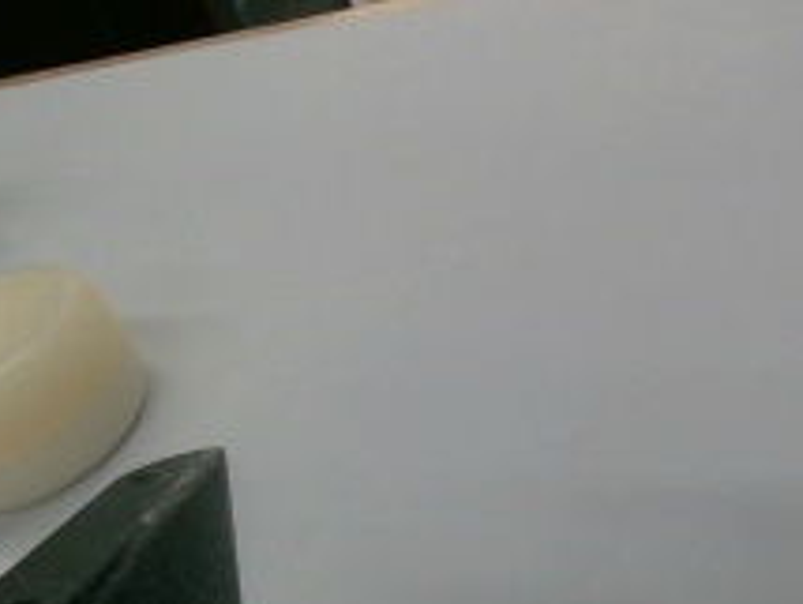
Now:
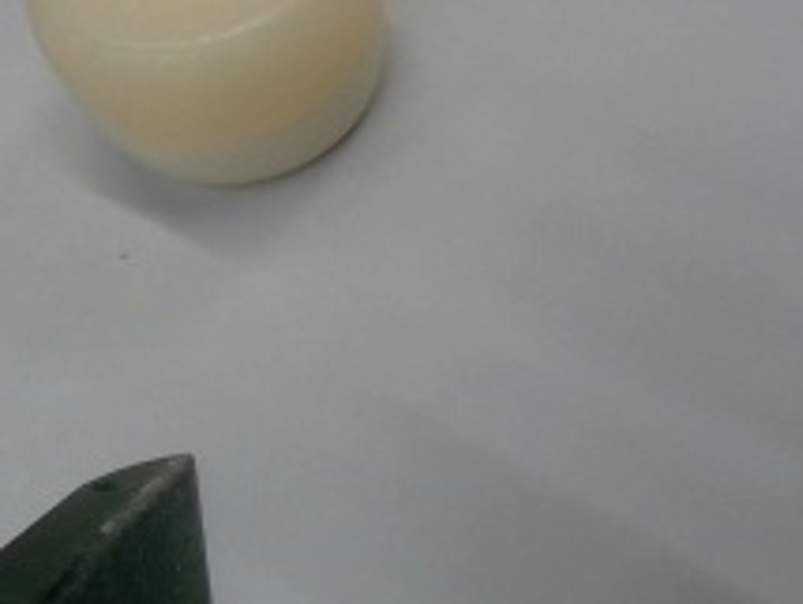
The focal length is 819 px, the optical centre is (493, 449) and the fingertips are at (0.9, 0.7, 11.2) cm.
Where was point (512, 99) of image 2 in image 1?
[250, 378]
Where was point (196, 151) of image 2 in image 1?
out of view
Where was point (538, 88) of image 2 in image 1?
[270, 365]
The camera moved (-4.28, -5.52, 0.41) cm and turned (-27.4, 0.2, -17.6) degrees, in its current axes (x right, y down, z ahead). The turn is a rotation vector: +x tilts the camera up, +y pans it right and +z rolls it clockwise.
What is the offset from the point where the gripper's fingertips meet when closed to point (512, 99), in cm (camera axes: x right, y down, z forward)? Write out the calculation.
In image 1: (250, 378)
Lens distortion: small
With the camera's turn undone = (250, 378) rotated by (27.4, -0.2, 17.6) degrees = (305, -157)
Parallax in y = -157 - 99 = -256 px
Pixels from centre = -157 - 449 = -606 px
Depth = (focal length × move down - pixels from centre × move ahead) / parallax = (819 × (-5.52) - (-606) × 0.41) / (-256) = (-4520.88 - (-248.46)) / (-256) = -4272.42 / (-256) = 16.7 cm
Right of the camera = (x - centre x) × depth / focal length = (512 - 493) × 16.7 / 819 = 0.4 cm
Down from the camera = (y - centre y) × depth / focal length = (99 - 449) × 16.7 / 819 = -7.1 cm
From the fingertips = (right, down, depth) - fingertips = (0.4, -7.1, 16.7) - (0.9, 0.7, 11.2) = (-0.5, -7.8, 5.5) cm
Between the fingers? no
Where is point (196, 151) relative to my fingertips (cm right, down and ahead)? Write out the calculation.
In image 1: out of view, so can't triangulate
Depth by eye ≈ 15.0 cm
Right of the camera = (x - centre x) × depth / focal length = (196 - 493) × 15.0 / 819 = -5.4 cm
Down from the camera = (y - centre y) × depth / focal length = (151 - 449) × 15.0 / 819 = -5.5 cm
From the fingertips = (right, down, depth) - fingertips = (-5.4, -5.5, 15.0) - (0.9, 0.7, 11.2) = (-6.3, -6.2, 3.8) cm
Between the fingers? no
